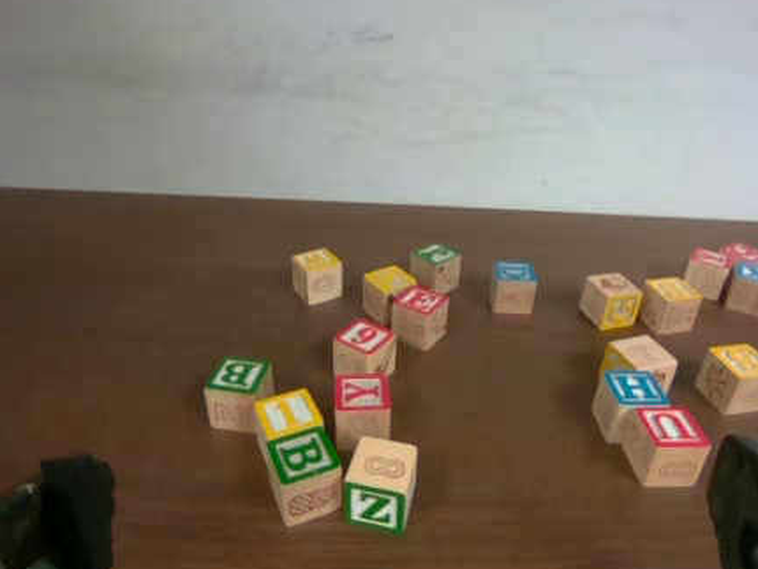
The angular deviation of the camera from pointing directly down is 59°.
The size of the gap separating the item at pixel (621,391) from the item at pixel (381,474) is 122 mm.
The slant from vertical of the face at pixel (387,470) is 89°.
